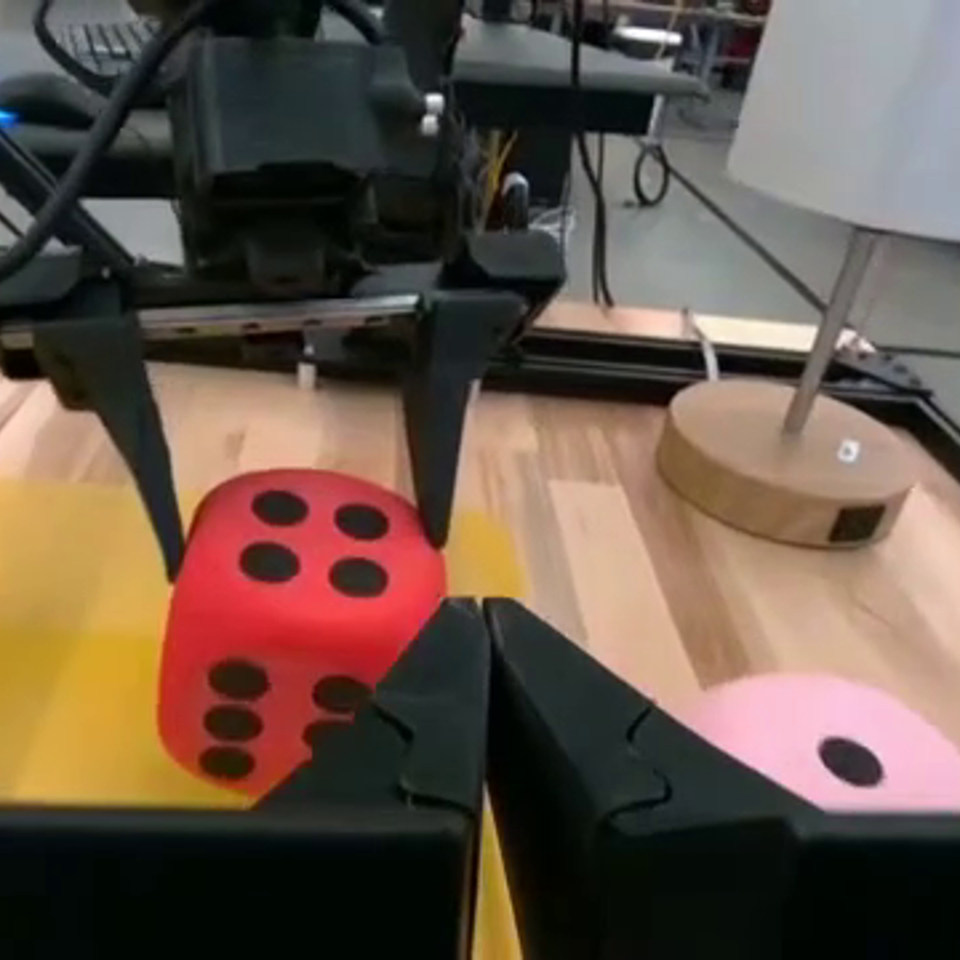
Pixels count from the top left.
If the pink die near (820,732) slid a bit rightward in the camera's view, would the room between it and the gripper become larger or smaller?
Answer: Larger
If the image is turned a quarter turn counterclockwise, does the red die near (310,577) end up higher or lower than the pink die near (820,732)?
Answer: Lower
